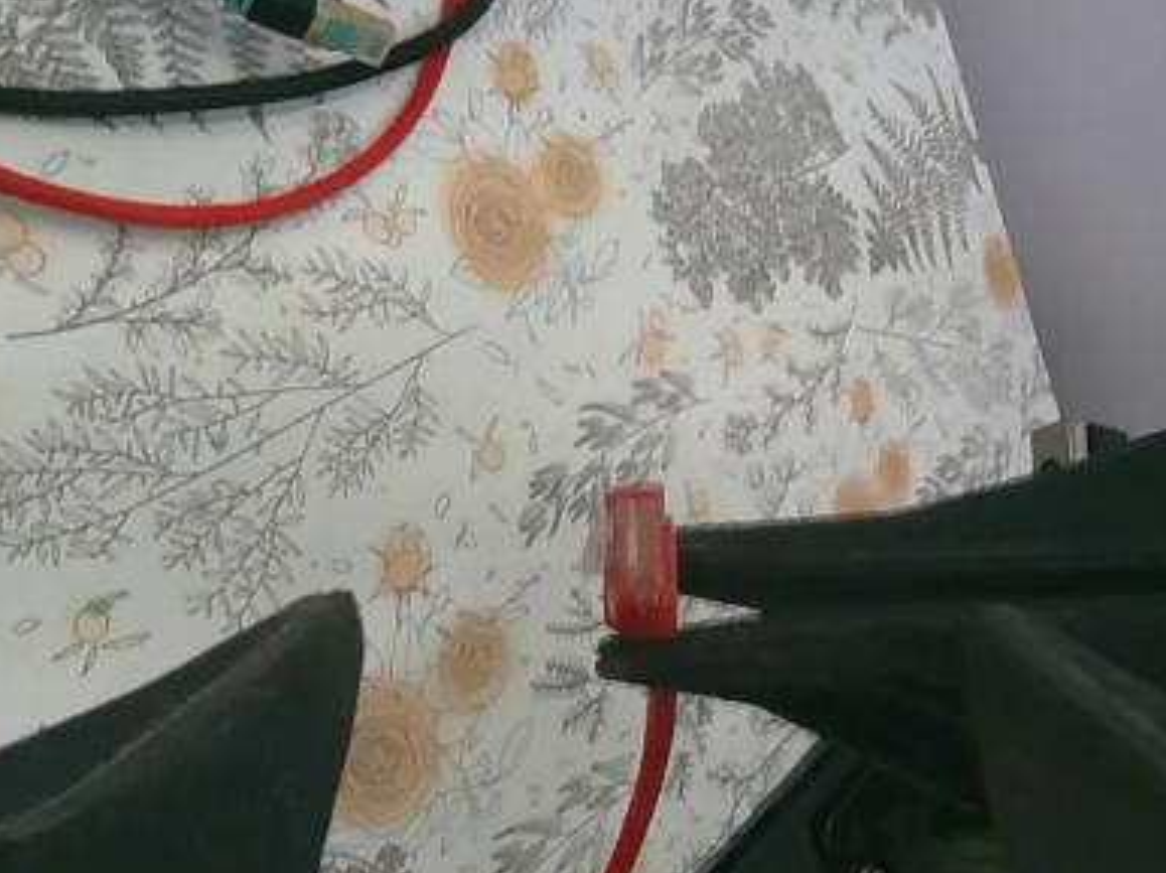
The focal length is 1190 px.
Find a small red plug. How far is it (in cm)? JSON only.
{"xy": [638, 542], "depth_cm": 16.8}
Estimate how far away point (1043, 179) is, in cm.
68.9
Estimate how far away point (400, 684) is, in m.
0.339
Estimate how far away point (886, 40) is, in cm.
59.6
